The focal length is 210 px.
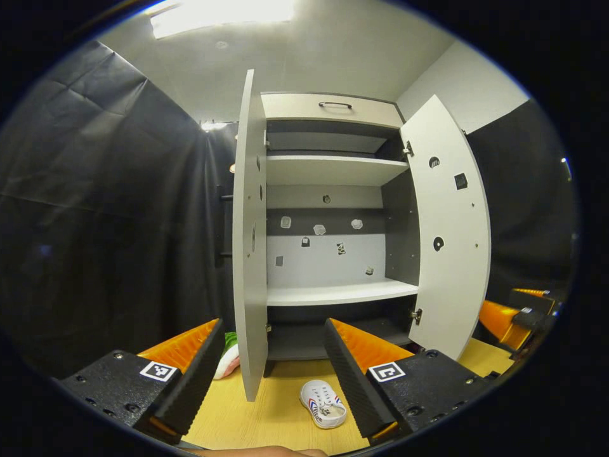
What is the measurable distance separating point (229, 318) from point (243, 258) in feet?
2.766

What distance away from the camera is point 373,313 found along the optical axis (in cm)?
75.3

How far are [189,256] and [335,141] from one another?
0.869m

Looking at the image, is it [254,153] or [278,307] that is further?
[278,307]

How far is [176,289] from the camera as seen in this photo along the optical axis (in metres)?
0.722

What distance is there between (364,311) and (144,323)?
86.0 centimetres

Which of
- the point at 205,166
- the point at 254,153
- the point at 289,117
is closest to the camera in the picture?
the point at 254,153

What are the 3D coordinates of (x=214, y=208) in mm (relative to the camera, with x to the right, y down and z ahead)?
(-463, -121, 975)

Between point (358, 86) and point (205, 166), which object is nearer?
point (358, 86)

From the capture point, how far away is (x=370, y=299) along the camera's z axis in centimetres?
50.9

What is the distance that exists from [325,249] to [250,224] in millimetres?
525

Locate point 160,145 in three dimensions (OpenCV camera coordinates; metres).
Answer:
(-0.593, -0.410, 0.629)

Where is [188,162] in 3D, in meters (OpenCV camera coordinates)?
(-0.577, -0.387, 0.855)

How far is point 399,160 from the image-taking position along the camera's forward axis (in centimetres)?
64.5

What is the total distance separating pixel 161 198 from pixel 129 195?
181mm

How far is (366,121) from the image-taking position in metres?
0.587

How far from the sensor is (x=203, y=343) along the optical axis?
0.314 feet

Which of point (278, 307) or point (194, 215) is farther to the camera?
point (194, 215)

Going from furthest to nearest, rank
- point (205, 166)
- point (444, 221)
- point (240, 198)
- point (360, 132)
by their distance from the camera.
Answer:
point (205, 166) → point (360, 132) → point (444, 221) → point (240, 198)

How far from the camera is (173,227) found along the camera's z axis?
74.4cm

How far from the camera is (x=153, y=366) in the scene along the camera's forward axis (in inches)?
2.01

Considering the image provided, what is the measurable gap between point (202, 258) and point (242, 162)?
2.672 ft

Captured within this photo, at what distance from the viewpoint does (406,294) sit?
0.520 metres
